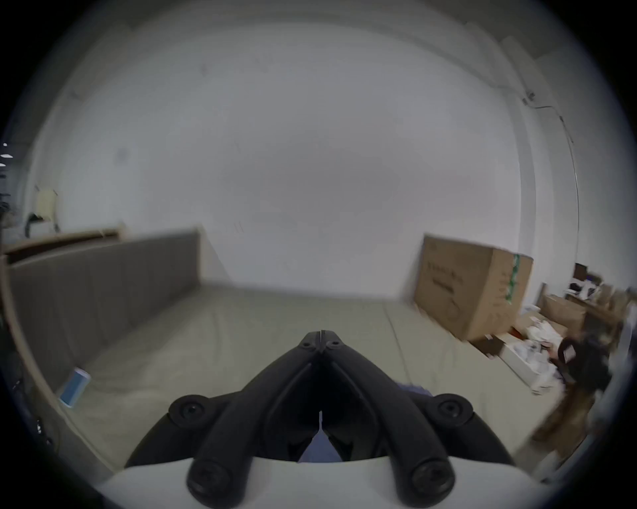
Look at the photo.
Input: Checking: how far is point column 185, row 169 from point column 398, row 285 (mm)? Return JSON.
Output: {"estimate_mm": 1745}
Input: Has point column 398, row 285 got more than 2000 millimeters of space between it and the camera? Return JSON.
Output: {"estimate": false}
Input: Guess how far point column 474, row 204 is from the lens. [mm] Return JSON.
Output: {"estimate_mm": 1185}
